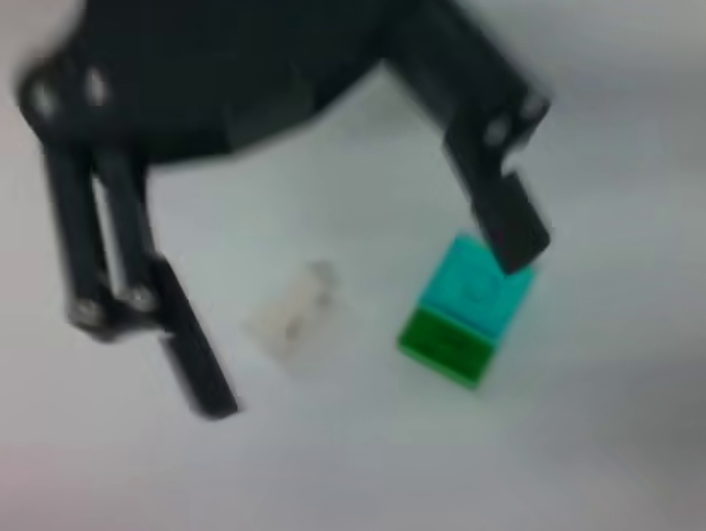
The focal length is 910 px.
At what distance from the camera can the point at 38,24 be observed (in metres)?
0.39

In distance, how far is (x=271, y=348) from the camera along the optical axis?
0.33 metres

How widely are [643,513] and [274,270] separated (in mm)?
151

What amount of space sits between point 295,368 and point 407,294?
4.8 cm

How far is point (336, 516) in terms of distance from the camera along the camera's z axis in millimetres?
304

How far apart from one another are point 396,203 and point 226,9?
18.6 centimetres

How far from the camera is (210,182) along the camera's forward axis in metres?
0.36

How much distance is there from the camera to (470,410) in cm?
31.1

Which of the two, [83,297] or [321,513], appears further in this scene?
[321,513]

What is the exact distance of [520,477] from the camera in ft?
0.99

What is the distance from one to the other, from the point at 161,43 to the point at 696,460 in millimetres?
222

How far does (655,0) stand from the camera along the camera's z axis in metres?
0.36

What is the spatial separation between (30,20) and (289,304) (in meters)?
0.17

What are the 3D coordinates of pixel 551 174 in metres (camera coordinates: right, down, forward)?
(0.074, -0.034, 0.340)

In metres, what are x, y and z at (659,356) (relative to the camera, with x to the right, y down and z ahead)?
(0.104, 0.031, 0.310)

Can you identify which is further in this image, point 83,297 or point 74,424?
point 74,424

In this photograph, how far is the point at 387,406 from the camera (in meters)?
0.32

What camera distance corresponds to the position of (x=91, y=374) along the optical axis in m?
0.33

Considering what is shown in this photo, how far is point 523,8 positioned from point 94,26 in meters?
0.24

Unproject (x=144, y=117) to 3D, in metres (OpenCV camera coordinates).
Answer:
(-0.037, -0.027, 0.166)
